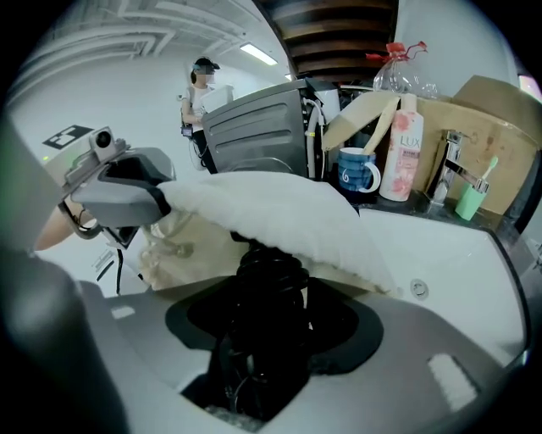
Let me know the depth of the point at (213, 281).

Close to 3.4 in.

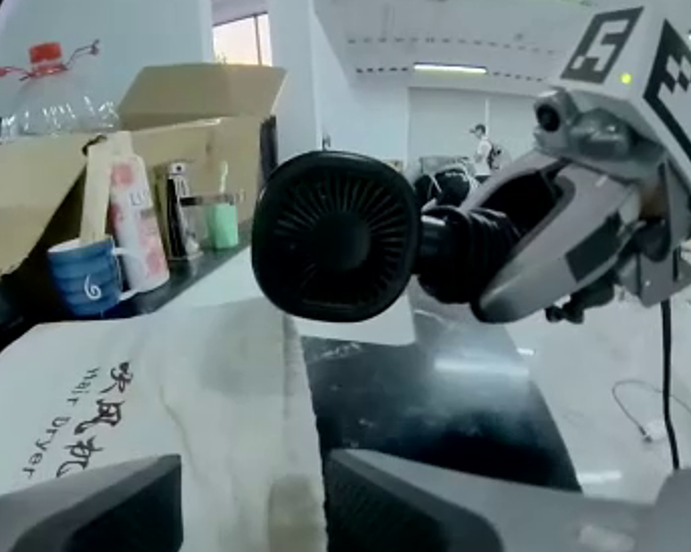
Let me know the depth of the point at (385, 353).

Close to 9.9 in.

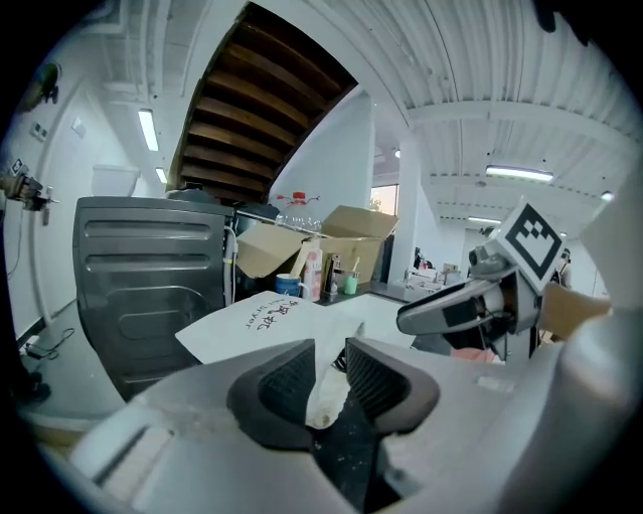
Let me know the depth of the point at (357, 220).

Close to 42.8 in.

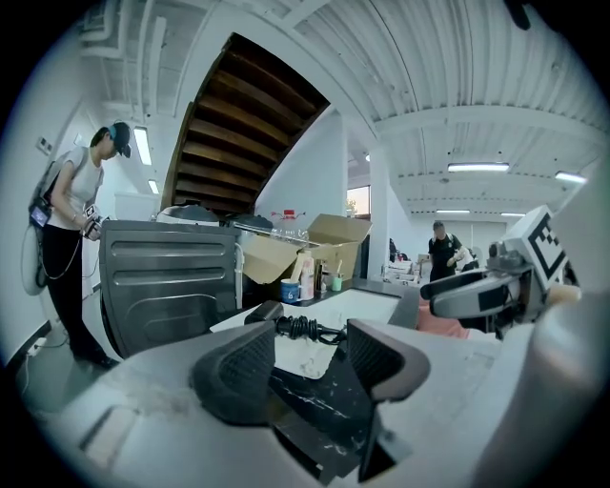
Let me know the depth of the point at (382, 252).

Close to 71.3 in.

